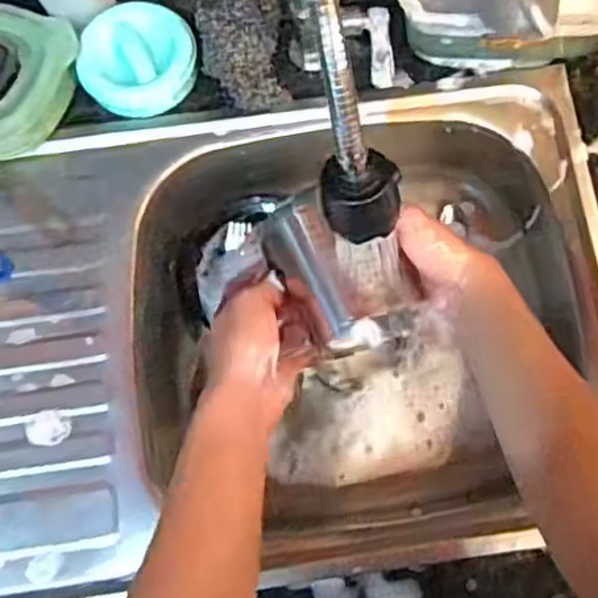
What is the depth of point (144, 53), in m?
0.669
